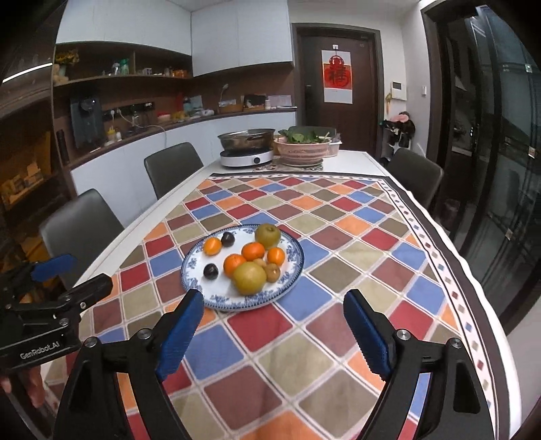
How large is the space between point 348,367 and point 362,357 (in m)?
0.023

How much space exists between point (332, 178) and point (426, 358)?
714 millimetres

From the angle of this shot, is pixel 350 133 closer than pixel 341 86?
No

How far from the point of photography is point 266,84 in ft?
5.909

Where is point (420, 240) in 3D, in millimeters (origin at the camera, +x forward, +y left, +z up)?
(387, -331, -15)

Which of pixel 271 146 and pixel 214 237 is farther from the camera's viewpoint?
pixel 271 146

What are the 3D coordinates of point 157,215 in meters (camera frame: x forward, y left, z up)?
(0.564, 0.356, 0.055)

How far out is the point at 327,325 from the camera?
0.830ft

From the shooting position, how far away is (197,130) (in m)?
1.652

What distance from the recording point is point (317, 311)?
0.901ft

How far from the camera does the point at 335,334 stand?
0.240 m

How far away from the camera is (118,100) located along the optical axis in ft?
3.451

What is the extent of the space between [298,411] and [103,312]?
1.164 feet

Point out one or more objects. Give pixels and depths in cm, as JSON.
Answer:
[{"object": "blue-rimmed plate", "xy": [293, 271], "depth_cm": 32.7}, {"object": "large yellow-green pear", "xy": [250, 278], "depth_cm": 28.6}, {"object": "oranges", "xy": [254, 251], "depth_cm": 34.6}]

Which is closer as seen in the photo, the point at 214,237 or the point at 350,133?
the point at 214,237

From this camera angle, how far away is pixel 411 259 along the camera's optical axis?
0.340 m

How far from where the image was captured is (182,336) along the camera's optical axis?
0.267 ft

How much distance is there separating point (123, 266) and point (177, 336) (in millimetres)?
410
